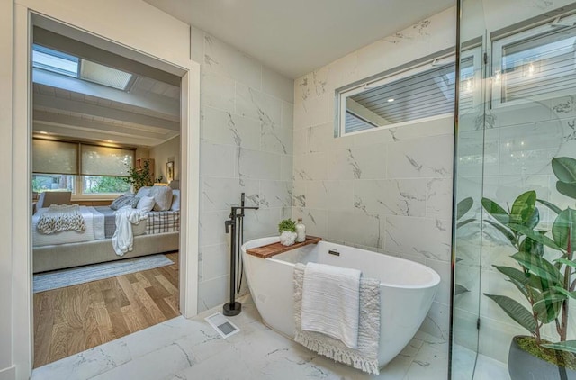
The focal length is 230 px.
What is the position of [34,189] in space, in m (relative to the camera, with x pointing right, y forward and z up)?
(-6.29, 5.66, 0.01)

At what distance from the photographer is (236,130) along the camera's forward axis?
2.21 metres

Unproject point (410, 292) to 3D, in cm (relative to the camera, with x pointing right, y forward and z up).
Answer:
(64, 119, -53)

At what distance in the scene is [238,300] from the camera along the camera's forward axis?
7.36 ft

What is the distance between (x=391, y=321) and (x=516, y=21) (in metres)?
2.02

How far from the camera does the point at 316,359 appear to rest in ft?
4.85

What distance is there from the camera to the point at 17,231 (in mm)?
1235

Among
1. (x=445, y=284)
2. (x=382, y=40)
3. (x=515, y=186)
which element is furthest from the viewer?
(x=382, y=40)

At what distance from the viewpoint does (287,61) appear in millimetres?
2391

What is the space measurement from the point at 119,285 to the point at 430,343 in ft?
9.91

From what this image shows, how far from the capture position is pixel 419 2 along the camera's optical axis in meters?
1.62

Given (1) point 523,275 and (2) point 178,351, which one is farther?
(2) point 178,351

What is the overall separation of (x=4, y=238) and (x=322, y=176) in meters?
2.30

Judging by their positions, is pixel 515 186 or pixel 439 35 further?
pixel 439 35

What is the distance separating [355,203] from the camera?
222cm

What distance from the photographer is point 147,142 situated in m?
6.52

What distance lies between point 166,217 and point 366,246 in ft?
10.5

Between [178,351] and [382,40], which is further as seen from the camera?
[382,40]

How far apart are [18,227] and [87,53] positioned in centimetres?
145

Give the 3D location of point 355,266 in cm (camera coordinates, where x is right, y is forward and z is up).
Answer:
(58, 196, -66)

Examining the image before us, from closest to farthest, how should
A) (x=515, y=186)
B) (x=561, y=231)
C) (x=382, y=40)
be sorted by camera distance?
(x=561, y=231) < (x=515, y=186) < (x=382, y=40)

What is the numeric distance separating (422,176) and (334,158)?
33.2 inches

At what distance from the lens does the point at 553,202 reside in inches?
50.0
